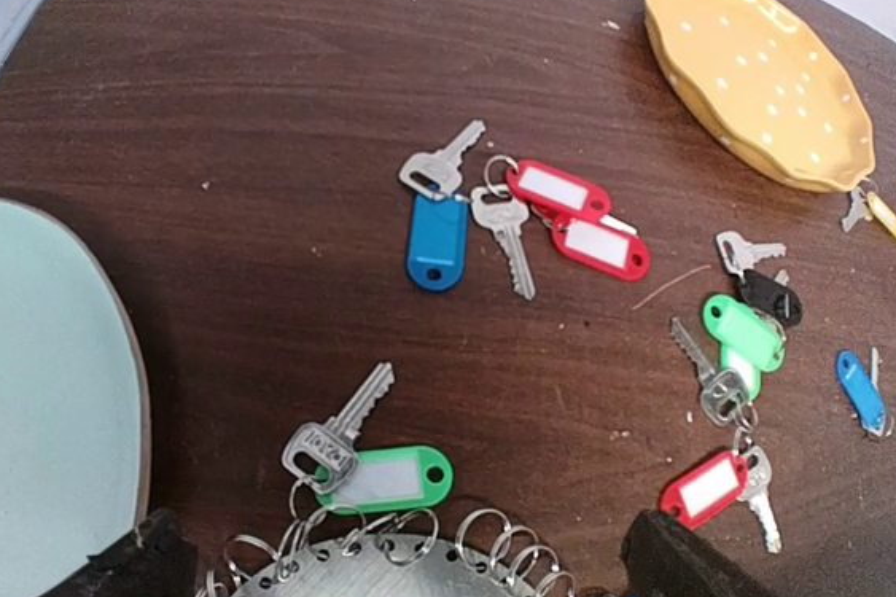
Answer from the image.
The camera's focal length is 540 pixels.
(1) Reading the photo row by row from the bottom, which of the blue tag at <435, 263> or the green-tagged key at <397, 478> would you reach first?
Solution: The green-tagged key.
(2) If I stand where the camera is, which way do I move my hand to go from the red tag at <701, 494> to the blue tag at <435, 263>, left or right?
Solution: Left.
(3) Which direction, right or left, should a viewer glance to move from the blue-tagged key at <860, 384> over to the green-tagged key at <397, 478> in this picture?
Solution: Left.
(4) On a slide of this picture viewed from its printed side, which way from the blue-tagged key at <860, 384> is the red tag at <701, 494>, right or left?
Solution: Left.
